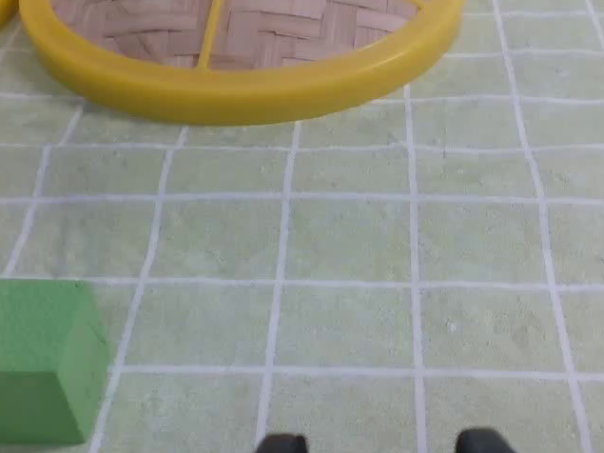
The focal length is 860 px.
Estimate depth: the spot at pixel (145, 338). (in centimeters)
The spot at pixel (145, 338) appears at a camera distance of 29cm.
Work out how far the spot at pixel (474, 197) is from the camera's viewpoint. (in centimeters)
The range from the camera to the spot at pixel (474, 197) is 33cm.
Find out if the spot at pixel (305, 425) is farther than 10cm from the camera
yep
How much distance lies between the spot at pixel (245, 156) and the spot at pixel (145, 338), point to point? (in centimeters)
The estimated distance from the spot at pixel (145, 338) to the spot at pixel (245, 156) is 10cm.
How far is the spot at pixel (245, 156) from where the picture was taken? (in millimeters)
The depth of the spot at pixel (245, 156) is 357mm.
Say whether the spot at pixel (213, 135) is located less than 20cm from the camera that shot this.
nope
